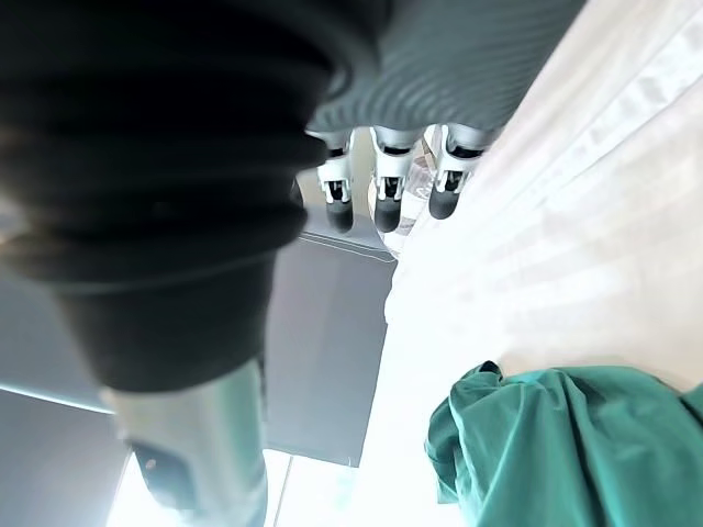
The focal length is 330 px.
the spot at (15, 59) depth (inches) = 1.7
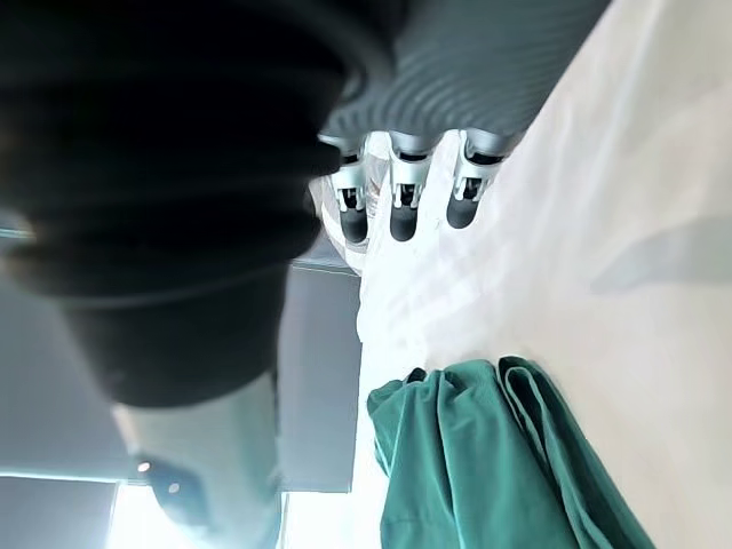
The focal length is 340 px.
the spot at (668, 436) depth (inches) = 6.1
